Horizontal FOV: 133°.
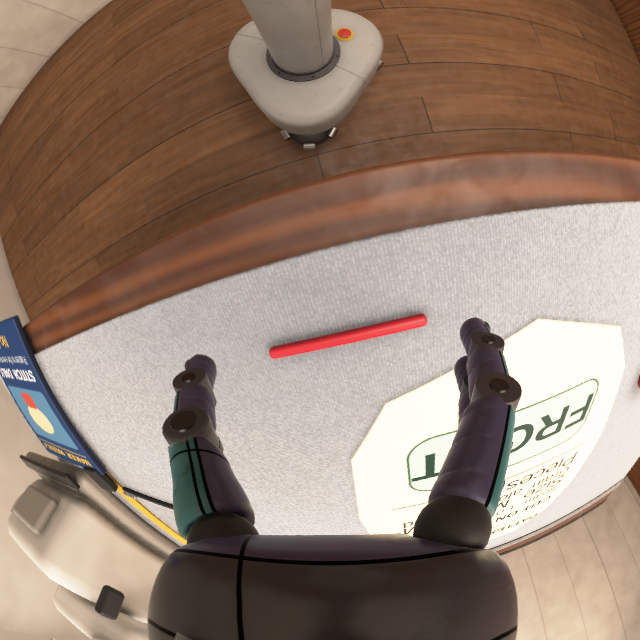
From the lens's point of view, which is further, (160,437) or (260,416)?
(160,437)

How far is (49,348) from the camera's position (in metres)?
0.260

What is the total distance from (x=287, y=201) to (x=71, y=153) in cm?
147.4

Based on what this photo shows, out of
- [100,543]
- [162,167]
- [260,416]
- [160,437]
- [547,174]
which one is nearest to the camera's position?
[547,174]

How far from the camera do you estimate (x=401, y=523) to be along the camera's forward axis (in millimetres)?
363

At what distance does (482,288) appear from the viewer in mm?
196

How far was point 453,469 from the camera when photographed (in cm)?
3.7

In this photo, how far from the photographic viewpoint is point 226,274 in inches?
8.34

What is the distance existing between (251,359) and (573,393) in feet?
1.262

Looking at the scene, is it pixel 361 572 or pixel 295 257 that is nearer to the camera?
pixel 361 572

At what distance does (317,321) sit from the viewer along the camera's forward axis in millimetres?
217

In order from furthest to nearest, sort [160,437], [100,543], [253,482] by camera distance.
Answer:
[100,543]
[253,482]
[160,437]

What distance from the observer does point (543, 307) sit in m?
0.198

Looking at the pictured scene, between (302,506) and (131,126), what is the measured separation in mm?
1347

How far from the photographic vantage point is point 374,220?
0.618 ft

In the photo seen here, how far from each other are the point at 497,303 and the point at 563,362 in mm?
133

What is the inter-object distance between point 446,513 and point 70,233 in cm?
161.5

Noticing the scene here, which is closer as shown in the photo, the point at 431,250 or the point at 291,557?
the point at 291,557

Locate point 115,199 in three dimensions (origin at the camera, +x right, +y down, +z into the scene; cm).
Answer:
(-86.7, -51.1, 87.0)

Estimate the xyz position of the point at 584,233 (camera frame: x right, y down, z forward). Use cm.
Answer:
(24.6, -8.0, 16.4)

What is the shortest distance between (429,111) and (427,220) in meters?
0.868

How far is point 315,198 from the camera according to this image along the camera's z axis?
0.184 m

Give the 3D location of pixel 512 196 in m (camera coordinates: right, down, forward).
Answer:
(0.154, -0.099, 0.169)
